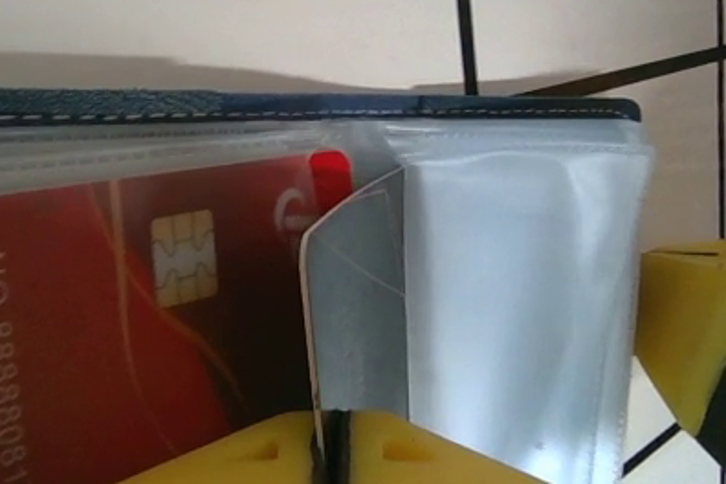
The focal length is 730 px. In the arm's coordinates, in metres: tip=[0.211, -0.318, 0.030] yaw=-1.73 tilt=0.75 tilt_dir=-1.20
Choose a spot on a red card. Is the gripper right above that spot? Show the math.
Red card: pixel (107, 354)
Spot straight below the gripper: (285, 420)
Error right in the image ≈ -0.027 m
Error up in the image ≈ 0.016 m
Image right, in the arm's axes = (cos(yaw), sin(yaw)) = (cos(-1.73), sin(-1.73)) = (-0.159, -0.987)
Image up, in the arm's axes = (-sin(yaw), cos(yaw)) = (0.987, -0.159)
Move = error right · image right + error up · image up = -0.027 · (-0.159, -0.987) + 0.016 · (0.987, -0.159) = (0.020, 0.024) m
New position = tip + move = (0.211, -0.318) + (0.020, 0.024) = (0.231, -0.294) m
Distance to move = √(0.020² + 0.024²) = 0.031 m
Lined up (within 0.02 m)? 0.031 ≥ 0.02, so no
